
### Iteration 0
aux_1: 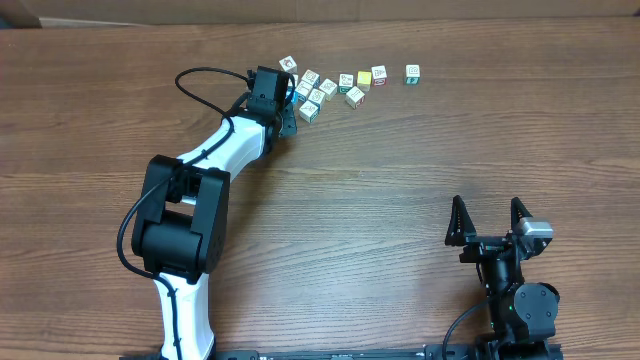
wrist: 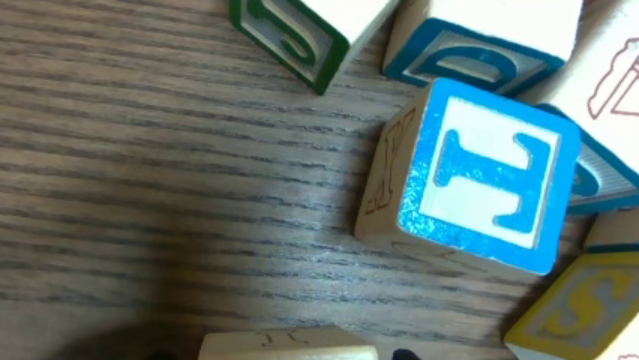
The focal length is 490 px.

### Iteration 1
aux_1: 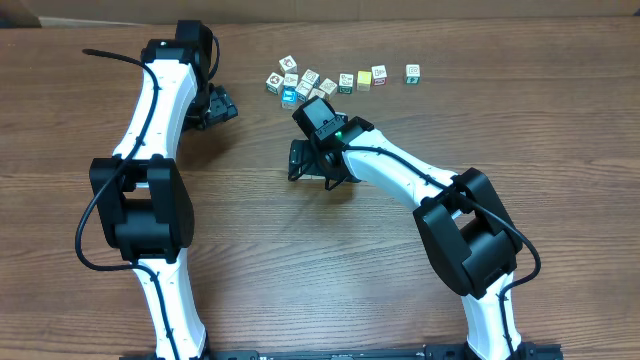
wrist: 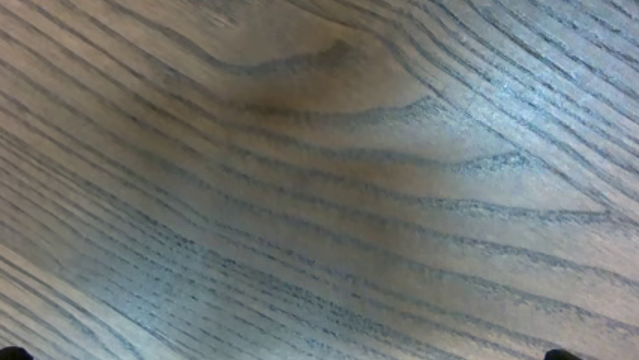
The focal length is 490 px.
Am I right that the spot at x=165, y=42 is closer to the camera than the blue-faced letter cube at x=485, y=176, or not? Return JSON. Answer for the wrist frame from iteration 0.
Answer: {"value": false}
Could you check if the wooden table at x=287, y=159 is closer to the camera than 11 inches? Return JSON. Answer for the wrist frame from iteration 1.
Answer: {"value": true}
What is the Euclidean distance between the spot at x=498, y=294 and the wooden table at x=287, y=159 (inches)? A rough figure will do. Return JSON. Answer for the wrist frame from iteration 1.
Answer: {"value_in": 3}
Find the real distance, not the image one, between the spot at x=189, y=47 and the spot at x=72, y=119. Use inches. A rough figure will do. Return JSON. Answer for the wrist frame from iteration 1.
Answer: {"value_in": 2}
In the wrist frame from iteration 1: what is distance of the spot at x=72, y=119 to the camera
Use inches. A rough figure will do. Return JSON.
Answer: {"value_in": 6}
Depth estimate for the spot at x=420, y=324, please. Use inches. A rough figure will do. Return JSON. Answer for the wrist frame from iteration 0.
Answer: {"value_in": 4}
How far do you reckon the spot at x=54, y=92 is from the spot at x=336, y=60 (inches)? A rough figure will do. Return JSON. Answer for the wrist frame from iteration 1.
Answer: {"value_in": 4}
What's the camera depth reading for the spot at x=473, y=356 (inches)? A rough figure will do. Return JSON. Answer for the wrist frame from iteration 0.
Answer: {"value_in": 5}
